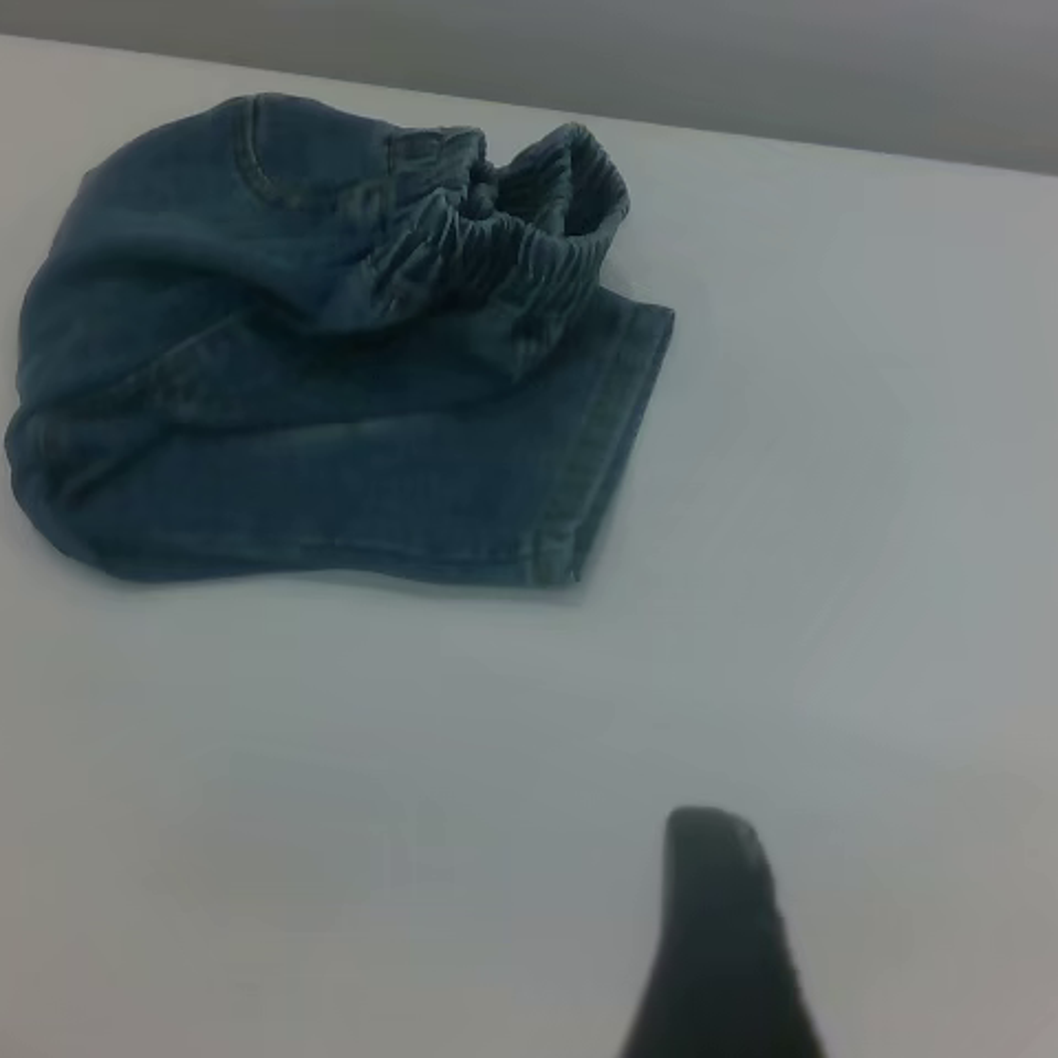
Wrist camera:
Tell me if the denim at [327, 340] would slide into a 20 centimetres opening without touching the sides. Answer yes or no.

No.

